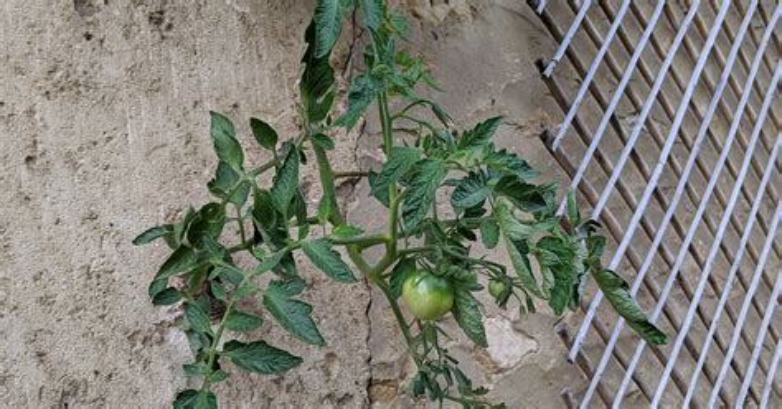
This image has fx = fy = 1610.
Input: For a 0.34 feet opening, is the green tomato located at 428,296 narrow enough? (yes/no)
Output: yes
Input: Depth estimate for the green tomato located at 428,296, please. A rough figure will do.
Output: 5 feet
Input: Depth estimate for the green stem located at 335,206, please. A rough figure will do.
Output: 6 feet
